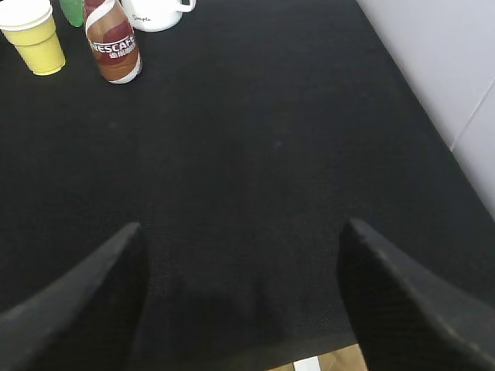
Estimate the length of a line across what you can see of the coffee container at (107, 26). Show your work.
True size ≈ 5.3 cm
Edges: (90, 46), (133, 32)
Size in the image = sqrt((133 - 90)^2 + (46 - 32)^2) = 45 px
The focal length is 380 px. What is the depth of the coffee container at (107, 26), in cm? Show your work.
Depth = focal length * true size / size in the image = 380 * 5.3 / 45 = 44.8 cm
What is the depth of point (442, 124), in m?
0.469
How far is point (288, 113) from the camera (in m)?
0.461
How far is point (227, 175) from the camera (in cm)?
41.2
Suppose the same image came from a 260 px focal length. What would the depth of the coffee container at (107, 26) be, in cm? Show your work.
Depth = focal length * true size / size in the image = 260 * 5.3 / 45 = 30.6 cm
